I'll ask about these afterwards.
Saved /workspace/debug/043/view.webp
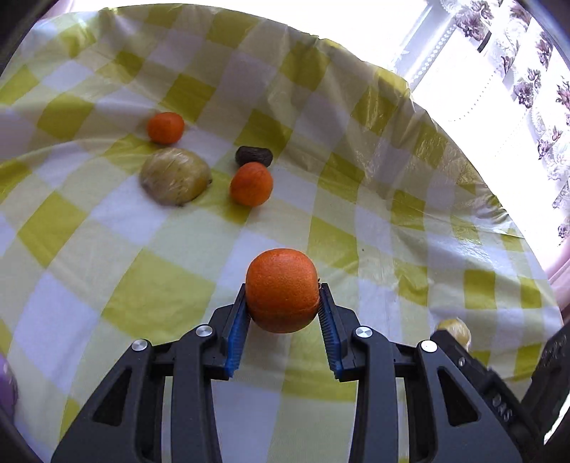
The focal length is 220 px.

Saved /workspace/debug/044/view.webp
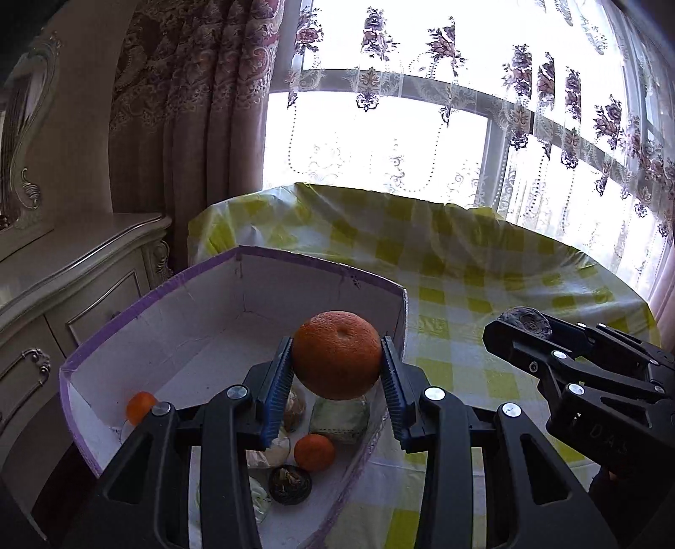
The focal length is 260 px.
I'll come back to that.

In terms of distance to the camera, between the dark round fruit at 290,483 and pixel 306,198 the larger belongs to pixel 306,198.
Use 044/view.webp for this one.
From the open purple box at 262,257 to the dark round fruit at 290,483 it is 28.4 centimetres.
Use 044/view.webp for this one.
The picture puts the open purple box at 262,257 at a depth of 35.4 centimetres.
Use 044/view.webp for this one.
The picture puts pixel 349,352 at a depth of 10.1 centimetres.
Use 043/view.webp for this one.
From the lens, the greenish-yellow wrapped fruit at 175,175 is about 14.7 centimetres away.
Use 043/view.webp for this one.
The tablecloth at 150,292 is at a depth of 11.0 centimetres.
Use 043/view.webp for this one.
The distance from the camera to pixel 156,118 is 17.3 centimetres.
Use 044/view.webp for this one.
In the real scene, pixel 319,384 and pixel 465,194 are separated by 74.8 centimetres, point to point.
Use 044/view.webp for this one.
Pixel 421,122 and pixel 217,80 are 48.9 centimetres apart.
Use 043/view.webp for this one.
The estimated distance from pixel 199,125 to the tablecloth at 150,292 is 20.8 centimetres.
